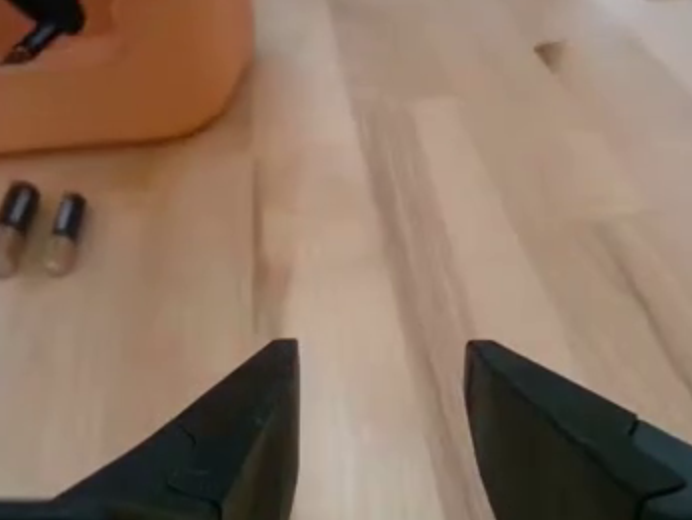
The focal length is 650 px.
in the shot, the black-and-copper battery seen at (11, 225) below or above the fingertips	Above
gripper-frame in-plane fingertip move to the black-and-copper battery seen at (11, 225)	Left by 14.2 cm / down by 2.2 cm
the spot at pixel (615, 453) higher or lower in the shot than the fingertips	Lower
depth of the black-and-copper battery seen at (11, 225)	26.3 cm
